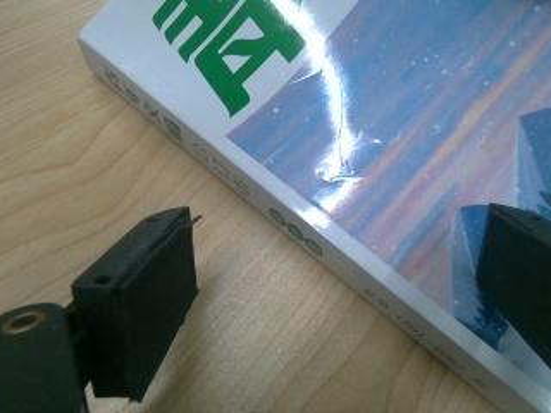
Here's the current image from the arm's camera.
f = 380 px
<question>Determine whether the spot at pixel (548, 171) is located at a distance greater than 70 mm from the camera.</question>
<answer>yes</answer>
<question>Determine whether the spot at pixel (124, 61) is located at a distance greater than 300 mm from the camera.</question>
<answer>no</answer>
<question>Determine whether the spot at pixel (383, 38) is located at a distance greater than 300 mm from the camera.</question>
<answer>no</answer>
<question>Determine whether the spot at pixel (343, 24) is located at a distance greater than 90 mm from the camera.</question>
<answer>yes</answer>
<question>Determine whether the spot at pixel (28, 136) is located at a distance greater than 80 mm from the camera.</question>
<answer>yes</answer>
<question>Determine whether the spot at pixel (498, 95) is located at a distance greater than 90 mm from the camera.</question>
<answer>yes</answer>
